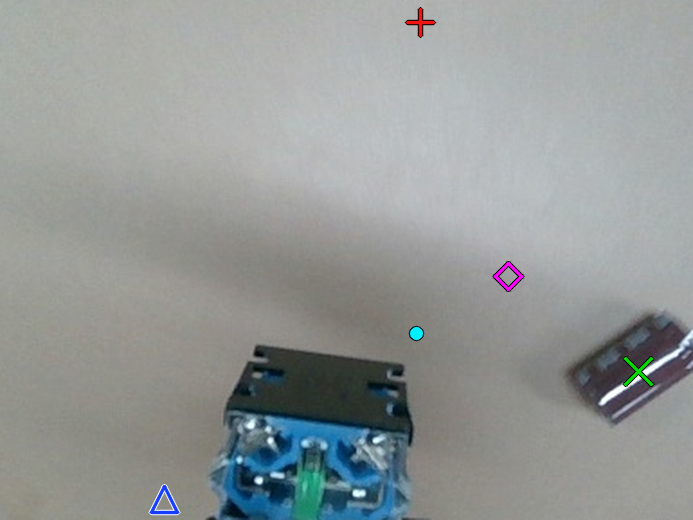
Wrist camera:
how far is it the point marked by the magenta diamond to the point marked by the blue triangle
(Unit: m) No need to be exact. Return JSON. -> {"estimate_m": 0.21}
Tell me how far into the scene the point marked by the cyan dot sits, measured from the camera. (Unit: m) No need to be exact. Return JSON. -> {"estimate_m": 0.34}
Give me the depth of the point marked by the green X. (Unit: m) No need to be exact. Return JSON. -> {"estimate_m": 0.31}
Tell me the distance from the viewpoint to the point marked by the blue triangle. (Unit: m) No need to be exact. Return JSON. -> {"estimate_m": 0.35}
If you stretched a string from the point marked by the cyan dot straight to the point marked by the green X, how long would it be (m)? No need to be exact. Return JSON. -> {"estimate_m": 0.10}
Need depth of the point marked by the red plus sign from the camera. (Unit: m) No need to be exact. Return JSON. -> {"estimate_m": 0.32}
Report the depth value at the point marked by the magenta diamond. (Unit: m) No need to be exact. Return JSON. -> {"estimate_m": 0.33}
